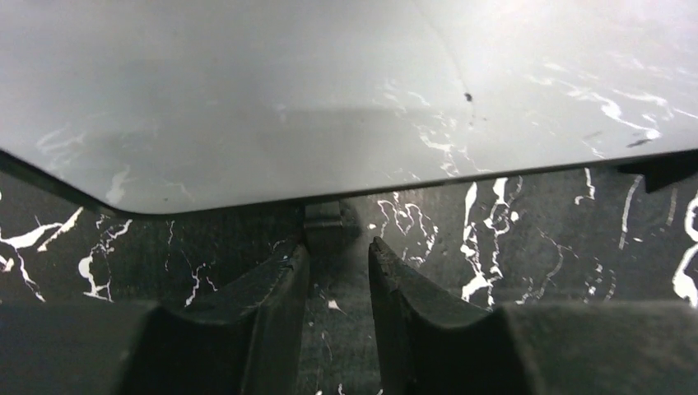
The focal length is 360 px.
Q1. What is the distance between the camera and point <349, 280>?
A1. 16.8 centimeters

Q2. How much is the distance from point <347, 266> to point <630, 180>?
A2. 15.0 centimeters

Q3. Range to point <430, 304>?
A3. 7.6 centimeters

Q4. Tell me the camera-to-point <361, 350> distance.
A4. 18.2 centimeters

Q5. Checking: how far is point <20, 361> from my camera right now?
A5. 3.0 centimeters

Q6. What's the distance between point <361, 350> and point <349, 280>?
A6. 4.2 centimeters

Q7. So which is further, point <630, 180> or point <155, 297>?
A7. point <630, 180>

